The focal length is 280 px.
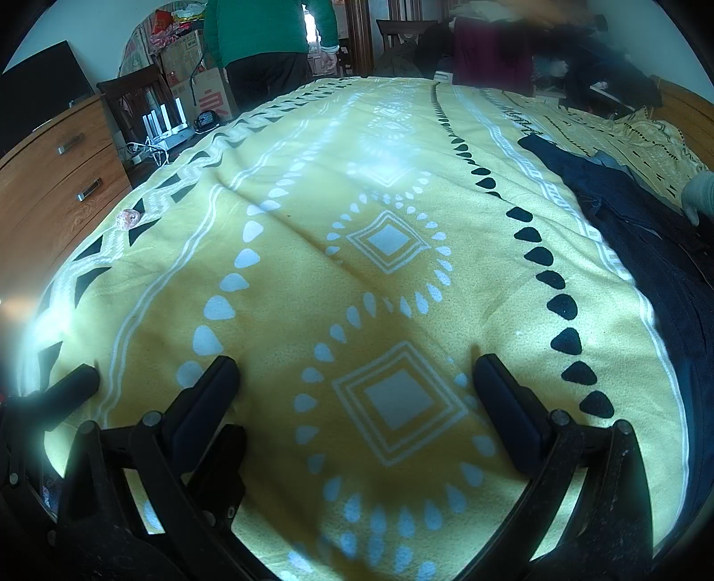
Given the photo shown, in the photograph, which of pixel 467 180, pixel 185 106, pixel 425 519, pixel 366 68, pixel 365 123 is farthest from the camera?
pixel 366 68

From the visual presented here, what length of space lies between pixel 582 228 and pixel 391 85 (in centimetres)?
87.3

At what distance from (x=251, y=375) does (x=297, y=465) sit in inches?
1.99

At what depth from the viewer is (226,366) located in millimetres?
104

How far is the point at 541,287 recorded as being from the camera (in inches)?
5.65

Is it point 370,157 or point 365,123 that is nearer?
point 370,157

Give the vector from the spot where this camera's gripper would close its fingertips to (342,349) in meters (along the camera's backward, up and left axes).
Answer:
(-0.002, 0.006, 0.006)

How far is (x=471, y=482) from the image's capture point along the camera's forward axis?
7.9 centimetres

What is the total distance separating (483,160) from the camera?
0.302 m

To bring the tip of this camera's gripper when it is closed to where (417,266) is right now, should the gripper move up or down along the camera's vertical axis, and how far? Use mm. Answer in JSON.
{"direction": "up", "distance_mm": 49}

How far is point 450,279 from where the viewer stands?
159 mm

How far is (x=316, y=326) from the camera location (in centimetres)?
14.1

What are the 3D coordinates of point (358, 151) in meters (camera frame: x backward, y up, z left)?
(-0.318, 0.171, -0.008)

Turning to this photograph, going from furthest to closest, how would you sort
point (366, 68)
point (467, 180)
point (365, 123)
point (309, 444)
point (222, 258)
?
point (366, 68) → point (365, 123) → point (467, 180) → point (222, 258) → point (309, 444)

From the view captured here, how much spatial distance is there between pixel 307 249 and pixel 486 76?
1588 millimetres

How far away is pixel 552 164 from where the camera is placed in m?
0.308

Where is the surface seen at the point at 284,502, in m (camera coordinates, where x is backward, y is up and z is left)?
(-0.082, -0.085, 0.027)

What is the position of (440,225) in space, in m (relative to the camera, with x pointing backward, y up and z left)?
(-0.194, 0.046, -0.065)

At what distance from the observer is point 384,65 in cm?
133.0

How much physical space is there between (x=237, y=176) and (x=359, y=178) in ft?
0.507

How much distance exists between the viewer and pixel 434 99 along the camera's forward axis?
60.8 cm

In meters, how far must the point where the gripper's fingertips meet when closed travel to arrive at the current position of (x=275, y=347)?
0.042

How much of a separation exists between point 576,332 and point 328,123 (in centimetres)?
48.9

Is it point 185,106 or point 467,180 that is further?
point 185,106

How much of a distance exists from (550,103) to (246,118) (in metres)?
1.374

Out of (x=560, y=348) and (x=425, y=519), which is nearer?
(x=425, y=519)

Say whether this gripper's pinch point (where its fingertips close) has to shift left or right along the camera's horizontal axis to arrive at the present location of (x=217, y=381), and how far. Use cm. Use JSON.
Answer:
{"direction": "left", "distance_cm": 5.4}
